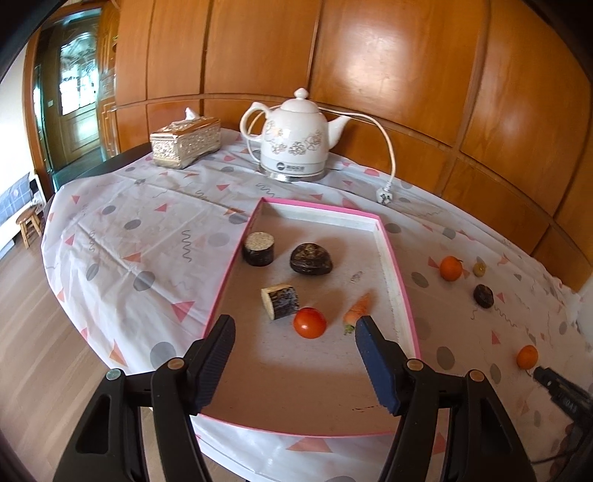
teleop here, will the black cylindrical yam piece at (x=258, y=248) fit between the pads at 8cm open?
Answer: Yes
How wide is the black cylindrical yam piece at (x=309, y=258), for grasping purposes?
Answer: Approximately 4.7cm.
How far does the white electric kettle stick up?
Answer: It stands 15.6cm high.
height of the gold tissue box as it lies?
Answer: Its top is 9.5cm up.
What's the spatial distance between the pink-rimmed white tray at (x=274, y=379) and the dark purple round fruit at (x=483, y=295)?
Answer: About 33.3cm, straight-line.
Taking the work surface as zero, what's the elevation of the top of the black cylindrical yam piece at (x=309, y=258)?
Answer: It reaches 3.0cm.
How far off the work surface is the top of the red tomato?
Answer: Its top is 2.9cm up.
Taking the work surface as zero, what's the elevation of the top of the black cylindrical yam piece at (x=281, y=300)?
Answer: Its top is 3.6cm up.
